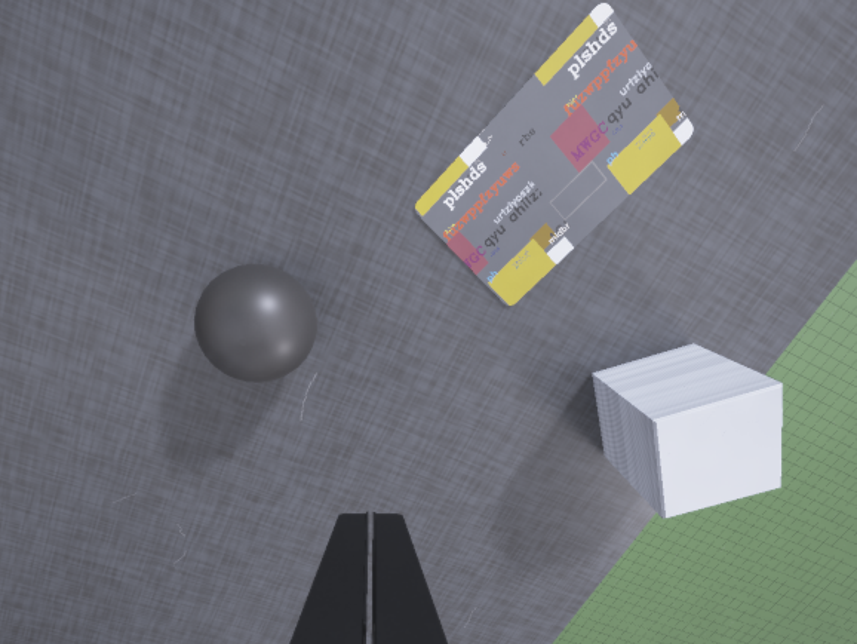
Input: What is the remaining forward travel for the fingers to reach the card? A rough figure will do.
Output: The forward distance from the fingertips along the gripper's pointing direction to the card is 3 in.
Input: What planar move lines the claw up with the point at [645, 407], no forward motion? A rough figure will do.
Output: In the plane at right angles to the fingers, the tool must move to align with the point at [645, 407] by 4 in to the right and 0 in up.
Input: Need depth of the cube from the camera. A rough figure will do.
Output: The range from the camera to the cube is 6 in.
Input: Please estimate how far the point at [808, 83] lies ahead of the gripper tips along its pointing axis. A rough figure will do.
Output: Along where the gripper points, the separation between its tips and the point at [808, 83] is 4 in.
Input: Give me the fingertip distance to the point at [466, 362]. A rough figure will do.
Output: From the end effector fingertips to the point at [466, 362] it is 4 in.
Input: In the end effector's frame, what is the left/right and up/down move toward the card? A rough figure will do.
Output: For a straight-on approach to the card, shift the end effector 3 in to the right and 3 in up.
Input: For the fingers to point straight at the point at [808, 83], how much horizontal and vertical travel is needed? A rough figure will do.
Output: To face the point at [808, 83] head-on, the hand should translate 6 in to the right and 4 in up.
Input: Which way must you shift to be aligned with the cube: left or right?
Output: For alignment with the cube, the direction of travel is right.
